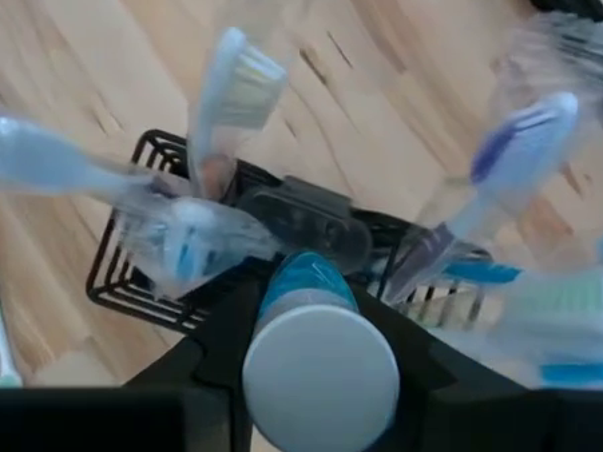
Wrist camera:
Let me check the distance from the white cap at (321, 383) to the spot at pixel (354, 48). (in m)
About 0.264 m.
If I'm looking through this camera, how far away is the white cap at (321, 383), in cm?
About 6.6 cm.
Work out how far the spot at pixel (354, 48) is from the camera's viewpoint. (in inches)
About 11.4 in.
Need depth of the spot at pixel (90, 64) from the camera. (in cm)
About 26.6 cm.
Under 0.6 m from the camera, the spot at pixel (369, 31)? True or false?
True.
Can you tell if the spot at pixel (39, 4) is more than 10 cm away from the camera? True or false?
True.
